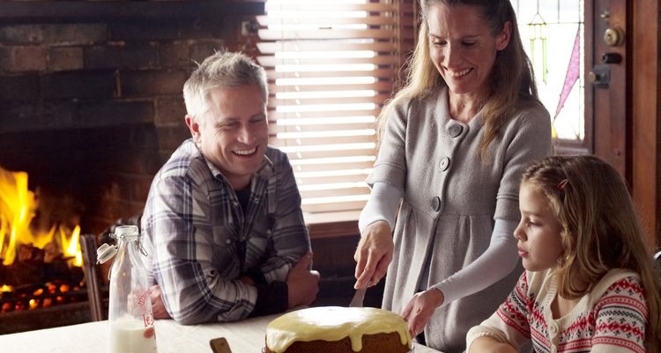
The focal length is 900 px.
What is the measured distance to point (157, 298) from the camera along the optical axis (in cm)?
183

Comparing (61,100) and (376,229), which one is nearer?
(376,229)

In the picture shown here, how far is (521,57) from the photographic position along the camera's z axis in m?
1.90

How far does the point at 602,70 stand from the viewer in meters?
2.98

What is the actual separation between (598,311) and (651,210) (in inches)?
61.4

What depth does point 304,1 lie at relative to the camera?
3.41 m

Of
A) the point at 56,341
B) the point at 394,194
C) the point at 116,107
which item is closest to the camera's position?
the point at 56,341

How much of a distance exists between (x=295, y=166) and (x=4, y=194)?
111 centimetres

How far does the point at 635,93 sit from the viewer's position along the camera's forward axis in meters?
2.88

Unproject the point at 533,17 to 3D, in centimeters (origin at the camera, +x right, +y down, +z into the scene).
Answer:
(72, -57, 321)

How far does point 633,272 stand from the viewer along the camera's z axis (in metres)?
1.42

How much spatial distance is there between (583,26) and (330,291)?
1.35m

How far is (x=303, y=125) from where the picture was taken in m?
3.48

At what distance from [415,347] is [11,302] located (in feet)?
7.25

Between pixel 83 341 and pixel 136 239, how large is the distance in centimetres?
30

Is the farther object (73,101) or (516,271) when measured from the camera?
(73,101)

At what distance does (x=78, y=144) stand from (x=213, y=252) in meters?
1.81

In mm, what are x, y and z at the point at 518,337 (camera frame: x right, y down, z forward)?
(325, 278, 1562)

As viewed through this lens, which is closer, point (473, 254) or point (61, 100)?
point (473, 254)

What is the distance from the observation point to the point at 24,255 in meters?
3.46

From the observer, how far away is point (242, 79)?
6.38ft

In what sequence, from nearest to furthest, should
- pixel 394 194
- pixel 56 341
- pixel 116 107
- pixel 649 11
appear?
pixel 56 341, pixel 394 194, pixel 649 11, pixel 116 107

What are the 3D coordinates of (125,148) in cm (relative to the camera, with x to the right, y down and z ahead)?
(-79, -11, 349)
